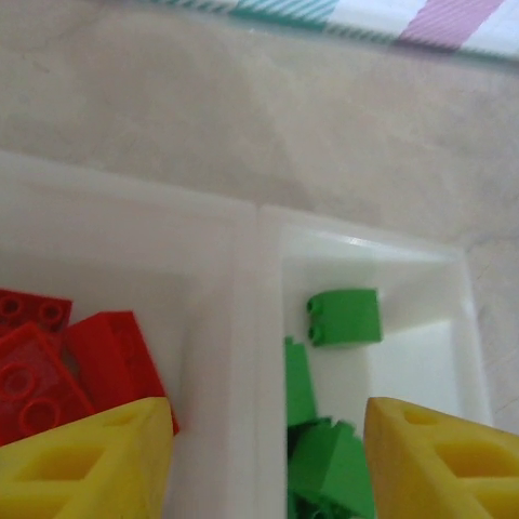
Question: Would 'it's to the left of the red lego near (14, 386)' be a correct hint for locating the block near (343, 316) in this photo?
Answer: no

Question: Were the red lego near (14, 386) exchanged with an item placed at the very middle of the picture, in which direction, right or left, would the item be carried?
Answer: left

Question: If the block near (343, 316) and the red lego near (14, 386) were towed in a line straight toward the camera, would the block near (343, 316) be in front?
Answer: no

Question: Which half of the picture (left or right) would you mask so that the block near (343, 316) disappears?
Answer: right

